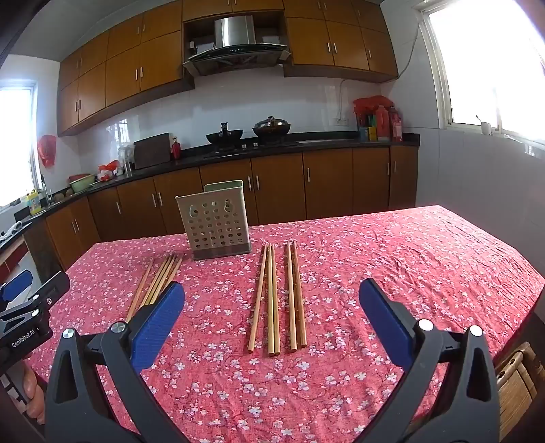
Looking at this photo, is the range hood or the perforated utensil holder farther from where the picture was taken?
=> The range hood
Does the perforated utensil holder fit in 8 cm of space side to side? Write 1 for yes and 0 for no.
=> 0
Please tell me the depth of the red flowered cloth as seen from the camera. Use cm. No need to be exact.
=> Approx. 29 cm
